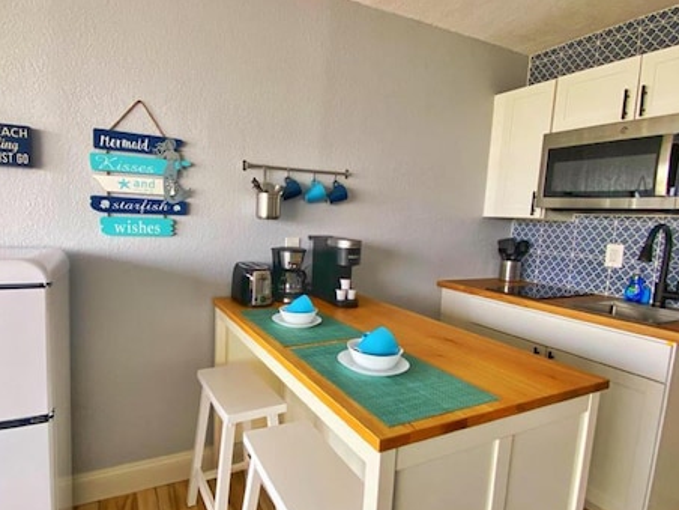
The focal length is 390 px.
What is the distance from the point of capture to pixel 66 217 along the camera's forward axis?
4.77 feet

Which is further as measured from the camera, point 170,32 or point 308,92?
point 308,92

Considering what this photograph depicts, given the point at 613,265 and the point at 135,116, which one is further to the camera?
the point at 613,265

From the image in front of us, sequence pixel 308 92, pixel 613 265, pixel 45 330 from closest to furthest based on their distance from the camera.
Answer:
pixel 45 330 < pixel 308 92 < pixel 613 265

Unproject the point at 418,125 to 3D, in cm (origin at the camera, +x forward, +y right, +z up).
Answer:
(238, 43, 75)

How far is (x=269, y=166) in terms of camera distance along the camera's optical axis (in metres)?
1.89

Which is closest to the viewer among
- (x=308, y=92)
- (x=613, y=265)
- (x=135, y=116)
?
(x=135, y=116)

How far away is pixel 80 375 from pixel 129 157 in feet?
3.12

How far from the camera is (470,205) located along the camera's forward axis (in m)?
2.67

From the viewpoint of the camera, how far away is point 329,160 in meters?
2.07

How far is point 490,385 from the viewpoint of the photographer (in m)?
1.10

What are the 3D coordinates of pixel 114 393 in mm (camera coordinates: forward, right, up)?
(1618, -1005, -615)

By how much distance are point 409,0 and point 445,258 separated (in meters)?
1.44

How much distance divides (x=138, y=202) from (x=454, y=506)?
5.00 feet

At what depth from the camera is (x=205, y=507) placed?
168cm

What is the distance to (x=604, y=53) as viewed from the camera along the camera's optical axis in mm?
2445

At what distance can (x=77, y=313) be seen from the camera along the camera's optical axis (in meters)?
1.51

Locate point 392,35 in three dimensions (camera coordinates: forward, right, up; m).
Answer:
(2.20, 0.27, 1.18)

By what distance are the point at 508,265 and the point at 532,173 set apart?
0.65 metres

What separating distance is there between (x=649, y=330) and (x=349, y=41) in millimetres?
1834

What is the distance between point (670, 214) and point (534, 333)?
861 millimetres

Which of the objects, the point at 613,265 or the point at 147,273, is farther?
the point at 613,265

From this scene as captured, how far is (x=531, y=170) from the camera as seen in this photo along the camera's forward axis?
2452mm
